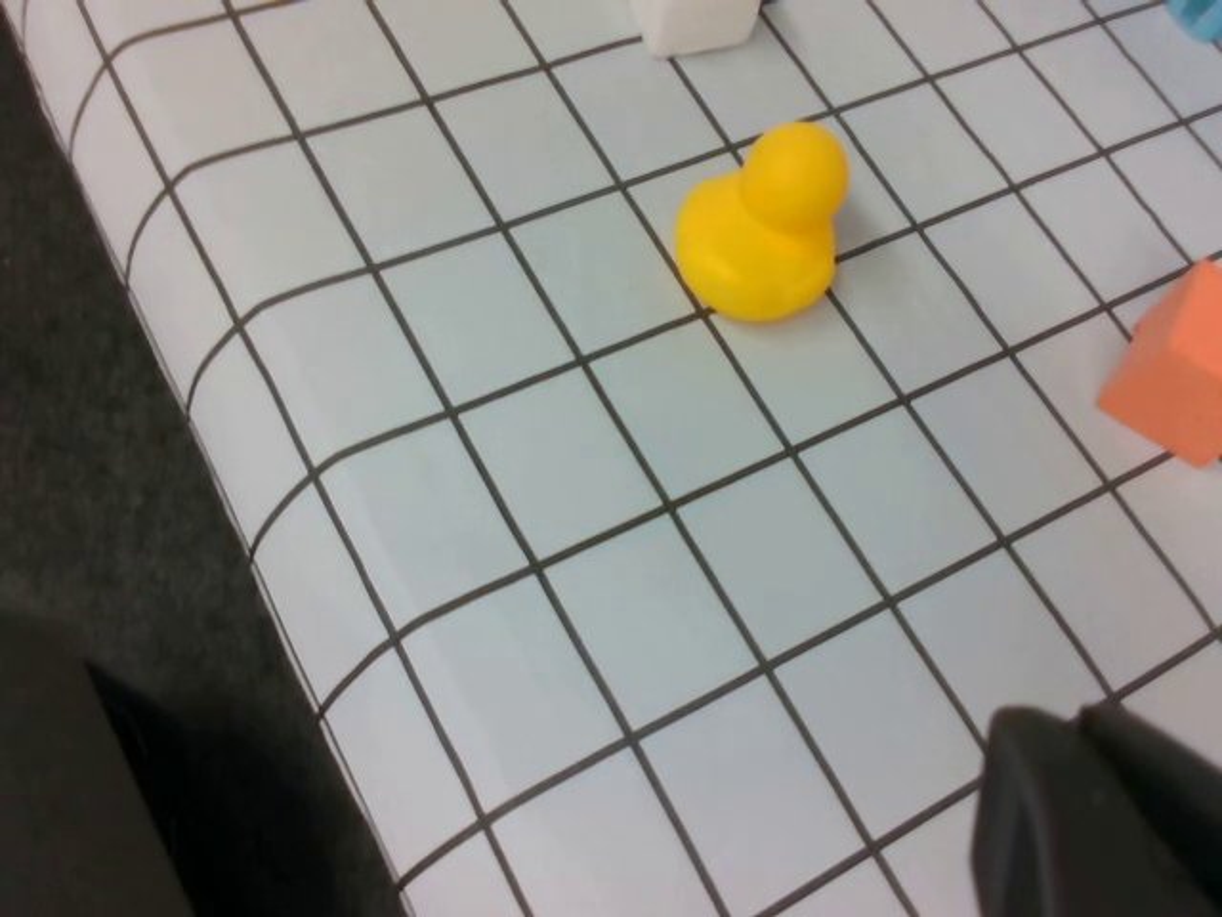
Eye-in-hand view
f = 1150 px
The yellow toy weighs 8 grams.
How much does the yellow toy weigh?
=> The yellow toy weighs 8 grams.
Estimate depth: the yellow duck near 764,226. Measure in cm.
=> 38.1
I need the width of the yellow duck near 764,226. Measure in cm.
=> 5.3
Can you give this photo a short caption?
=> Toy on a checked tabletop
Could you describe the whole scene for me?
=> A yellow toy duck sits on a white surface marked with a grid of dark lines. An orange block is at the right edge, with part of a white object and a bit of something blue along the top. Dark flooring shows on the left, and a dark, blurry shape pokes in at the lower right.
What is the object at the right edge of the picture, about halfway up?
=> An orange block
